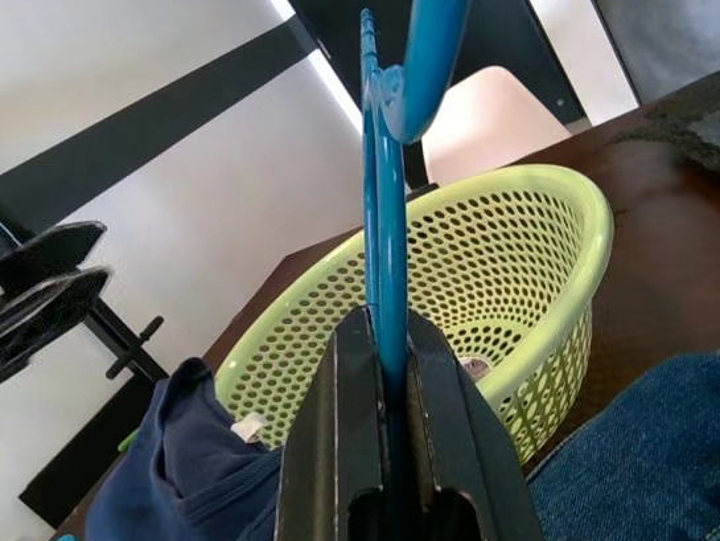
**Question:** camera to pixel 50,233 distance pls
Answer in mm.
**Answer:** roughly 334mm

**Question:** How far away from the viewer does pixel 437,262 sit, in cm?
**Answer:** roughly 45.8cm

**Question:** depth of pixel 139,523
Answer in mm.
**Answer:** roughly 336mm

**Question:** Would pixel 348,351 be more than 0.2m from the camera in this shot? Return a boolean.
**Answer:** false

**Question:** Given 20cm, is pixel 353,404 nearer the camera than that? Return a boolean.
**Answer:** true

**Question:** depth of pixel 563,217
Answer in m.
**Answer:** roughly 0.346m

